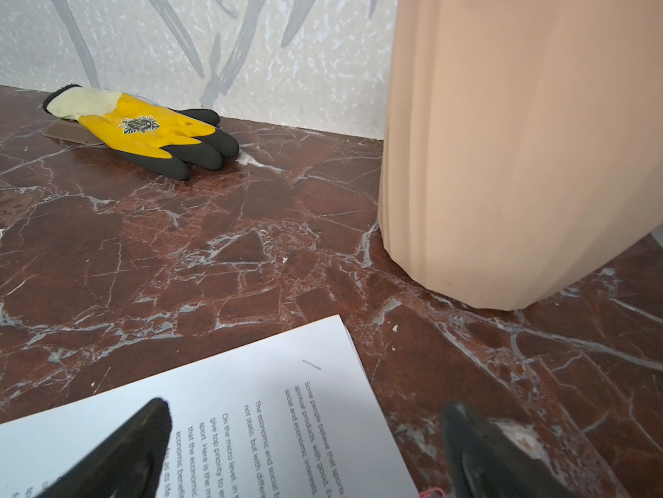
Operator: Taking point x=592, y=358 as the closer one, how much farther is point x=225, y=180? Measure in cm. Digits only.
Robot: 9.9
Operator: Which is closer to the camera if you compare point x=338, y=124 and point x=30, y=282?
Robot: point x=30, y=282
Operator: What distance is point x=154, y=199 from the camera at? Measure in cm. Digits only.
Robot: 27.7
Operator: Does point x=371, y=286 sit beyond the 41 centimetres mark from the camera?
Robot: No.
Operator: Tell me the distance between point x=30, y=282 and point x=371, y=286. Measure in cm. Digits only.
Robot: 27.1
Operator: Along the viewing direction, how far away is point x=298, y=276? Measure in cm. Digits only.
Robot: 23.0
Operator: If you stretched a string from point x=338, y=124 straight to point x=154, y=199, how long would it be? Measure in cm. Digits only.
Robot: 27.6
